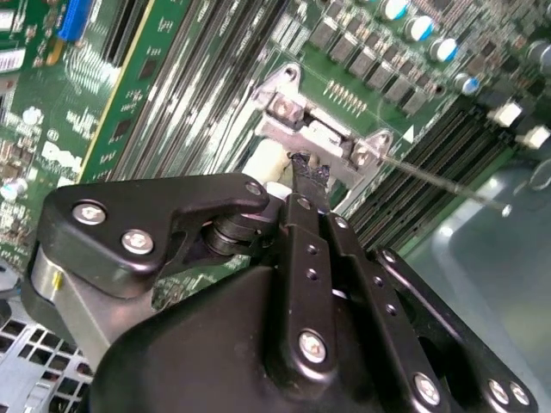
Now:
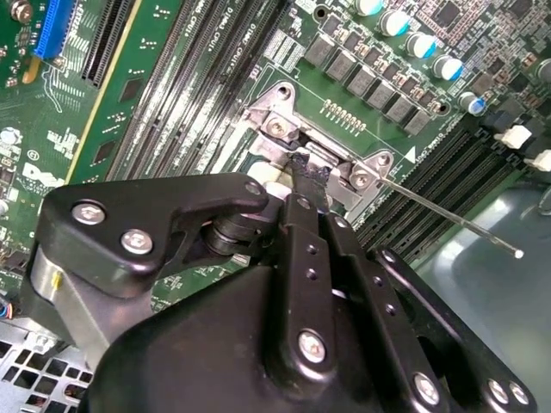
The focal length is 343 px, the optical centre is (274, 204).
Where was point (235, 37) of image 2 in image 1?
[245, 21]
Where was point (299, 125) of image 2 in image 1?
[303, 105]
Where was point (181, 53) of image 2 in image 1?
[194, 36]
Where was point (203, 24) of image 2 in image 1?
[215, 9]
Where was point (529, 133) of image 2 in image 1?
[520, 110]
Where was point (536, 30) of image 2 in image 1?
[526, 14]
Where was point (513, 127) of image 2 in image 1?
[505, 105]
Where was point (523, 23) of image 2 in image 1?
[514, 7]
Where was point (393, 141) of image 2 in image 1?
[392, 121]
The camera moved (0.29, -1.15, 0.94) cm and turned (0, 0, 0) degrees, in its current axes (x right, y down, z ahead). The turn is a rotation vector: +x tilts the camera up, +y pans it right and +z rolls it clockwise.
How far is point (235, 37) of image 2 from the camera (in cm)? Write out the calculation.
Match in image 1: (245, 21)
Lens distortion: small
With the camera's turn undone = (245, 21) rotated by (0, 0, 0) degrees = (245, 21)
Shift in y = 21 - 37 = -16 px
Pixels from centre = 21 - 204 = -183 px
Depth = (focal length * move down - pixels from centre * move ahead) / shift = (343 * (-1.15) - (-183) * 0.94) / (-16) = (-394.45 - (-172.02)) / (-16) = -222.43 / (-16) = 13.9 cm
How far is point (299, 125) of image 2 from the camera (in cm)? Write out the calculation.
Match in image 1: (303, 105)
Lens distortion: small
With the camera's turn undone = (303, 105) rotated by (0, 0, 0) degrees = (303, 105)
Shift in y = 105 - 125 = -20 px
Pixels from centre = 105 - 204 = -99 px
Depth = (focal length * move down - pixels from centre * move ahead) / shift = (343 * (-1.15) - (-99) * 0.94) / (-20) = (-394.45 - (-93.06)) / (-20) = -301.39 / (-20) = 15.1 cm
